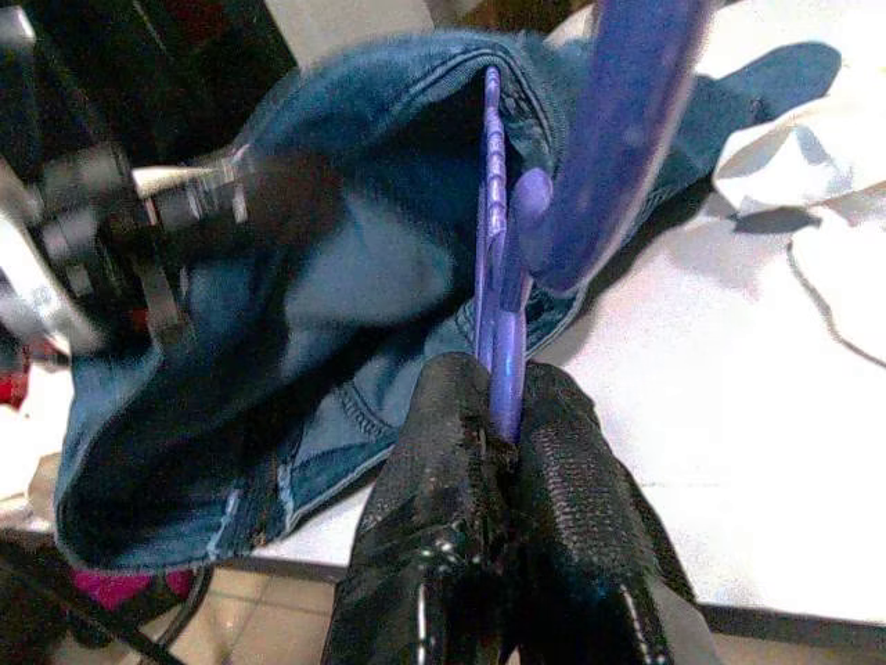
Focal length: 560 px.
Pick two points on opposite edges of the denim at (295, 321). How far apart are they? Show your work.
Real size ~ 26.9 cm
Opposite edges: (115, 570), (504, 34)
Apparent size = sqrt((504 - 115)**2 + (570 - 34)**2) = 662 px
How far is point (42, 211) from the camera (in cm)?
18.0
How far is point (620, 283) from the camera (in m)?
0.290
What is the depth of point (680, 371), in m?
0.231
